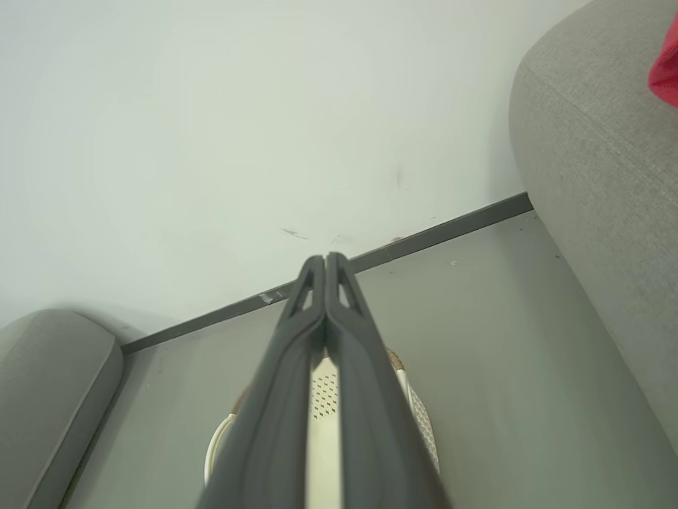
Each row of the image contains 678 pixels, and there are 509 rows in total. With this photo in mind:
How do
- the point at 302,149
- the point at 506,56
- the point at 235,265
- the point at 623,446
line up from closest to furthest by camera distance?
the point at 623,446
the point at 506,56
the point at 302,149
the point at 235,265

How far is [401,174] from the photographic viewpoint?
25.11 inches

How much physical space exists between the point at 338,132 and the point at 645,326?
1.527ft

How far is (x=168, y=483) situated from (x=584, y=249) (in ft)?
2.743

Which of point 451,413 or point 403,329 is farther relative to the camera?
point 403,329

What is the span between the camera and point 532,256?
2.054 ft

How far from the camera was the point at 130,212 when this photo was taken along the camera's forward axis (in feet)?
2.420

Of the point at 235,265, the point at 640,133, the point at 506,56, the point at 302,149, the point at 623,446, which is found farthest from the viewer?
the point at 235,265

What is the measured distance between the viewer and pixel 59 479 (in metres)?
0.764

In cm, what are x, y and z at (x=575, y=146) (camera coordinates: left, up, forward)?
(-19.7, 9.0, 30.5)

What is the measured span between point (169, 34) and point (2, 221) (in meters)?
0.701

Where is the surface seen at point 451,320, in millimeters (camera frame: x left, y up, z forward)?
(-193, -114, 621)

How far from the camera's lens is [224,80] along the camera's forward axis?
1.730 feet

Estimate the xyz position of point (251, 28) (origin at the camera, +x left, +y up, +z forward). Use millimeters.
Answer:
(121, 315, 474)

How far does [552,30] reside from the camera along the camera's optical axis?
39.4 centimetres

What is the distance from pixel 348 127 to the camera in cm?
57.6

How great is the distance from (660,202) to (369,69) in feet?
1.315

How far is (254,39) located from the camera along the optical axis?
0.485m

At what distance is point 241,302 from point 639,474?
32.19 inches

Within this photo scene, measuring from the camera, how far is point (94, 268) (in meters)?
0.891

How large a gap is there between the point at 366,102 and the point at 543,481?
552 mm

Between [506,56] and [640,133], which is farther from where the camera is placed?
[506,56]

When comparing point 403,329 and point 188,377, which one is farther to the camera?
point 188,377
